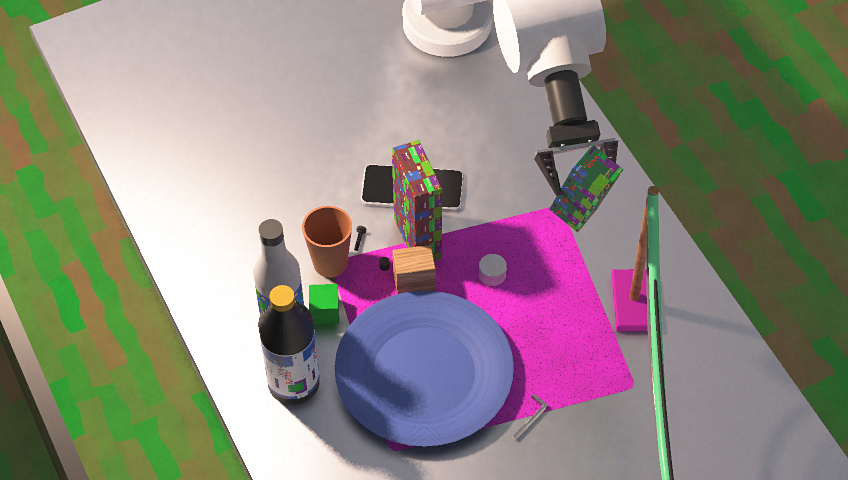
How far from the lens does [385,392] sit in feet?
7.455

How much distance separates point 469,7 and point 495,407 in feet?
2.127

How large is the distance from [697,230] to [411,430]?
1.239m

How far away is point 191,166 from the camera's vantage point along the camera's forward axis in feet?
8.152

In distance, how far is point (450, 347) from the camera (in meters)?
2.310

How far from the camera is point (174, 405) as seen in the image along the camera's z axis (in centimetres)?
311.0

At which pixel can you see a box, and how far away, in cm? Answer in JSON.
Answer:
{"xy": [417, 198], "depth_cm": 225.3}

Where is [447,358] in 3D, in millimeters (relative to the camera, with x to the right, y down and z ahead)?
(31, 157, 2300)

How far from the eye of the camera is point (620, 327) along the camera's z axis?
7.602 feet

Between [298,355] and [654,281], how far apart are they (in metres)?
0.451

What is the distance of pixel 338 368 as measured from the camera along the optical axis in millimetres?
2277

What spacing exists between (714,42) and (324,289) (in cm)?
152.9

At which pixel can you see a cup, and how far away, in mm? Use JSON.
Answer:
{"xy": [328, 239], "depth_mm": 2383}

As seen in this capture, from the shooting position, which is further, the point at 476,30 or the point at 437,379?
the point at 476,30

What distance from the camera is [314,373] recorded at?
2238mm

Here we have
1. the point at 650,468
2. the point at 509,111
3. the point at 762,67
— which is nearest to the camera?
the point at 650,468

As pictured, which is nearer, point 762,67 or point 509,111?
point 509,111

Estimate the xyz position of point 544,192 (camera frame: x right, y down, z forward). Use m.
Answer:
(0.170, -0.067, 2.456)

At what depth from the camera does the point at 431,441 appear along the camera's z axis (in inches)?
87.27
